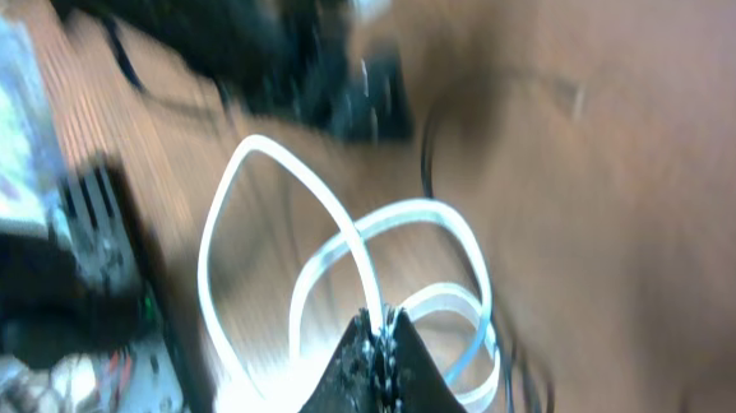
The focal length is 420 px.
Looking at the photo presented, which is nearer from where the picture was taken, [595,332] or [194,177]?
[595,332]

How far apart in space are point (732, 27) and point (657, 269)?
0.236 metres

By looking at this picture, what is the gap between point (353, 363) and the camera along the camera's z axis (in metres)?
0.075

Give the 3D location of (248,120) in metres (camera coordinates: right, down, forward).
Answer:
(-0.132, -0.095, 0.454)

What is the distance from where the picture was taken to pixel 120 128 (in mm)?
499

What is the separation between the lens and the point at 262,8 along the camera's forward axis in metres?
0.227

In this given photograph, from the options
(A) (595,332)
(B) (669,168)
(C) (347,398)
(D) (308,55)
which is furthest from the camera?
(B) (669,168)

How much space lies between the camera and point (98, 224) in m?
0.423

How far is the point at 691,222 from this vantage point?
1.027 feet

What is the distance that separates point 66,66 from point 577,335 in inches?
27.14

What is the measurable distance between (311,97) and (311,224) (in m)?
0.174

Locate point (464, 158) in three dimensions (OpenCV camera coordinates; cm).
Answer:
(8.9, -4.4, 37.6)

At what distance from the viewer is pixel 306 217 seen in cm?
39.6

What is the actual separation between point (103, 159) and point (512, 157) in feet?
1.450

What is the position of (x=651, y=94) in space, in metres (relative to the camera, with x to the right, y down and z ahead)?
(0.248, -0.098, 0.355)

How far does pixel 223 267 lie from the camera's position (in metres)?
0.400

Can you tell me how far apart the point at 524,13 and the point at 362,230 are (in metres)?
0.276

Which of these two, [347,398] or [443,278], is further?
[443,278]

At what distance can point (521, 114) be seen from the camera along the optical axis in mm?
378

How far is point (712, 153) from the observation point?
1.070 feet

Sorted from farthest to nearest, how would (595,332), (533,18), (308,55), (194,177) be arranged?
(194,177), (533,18), (595,332), (308,55)

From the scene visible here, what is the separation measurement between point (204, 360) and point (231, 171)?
186 millimetres
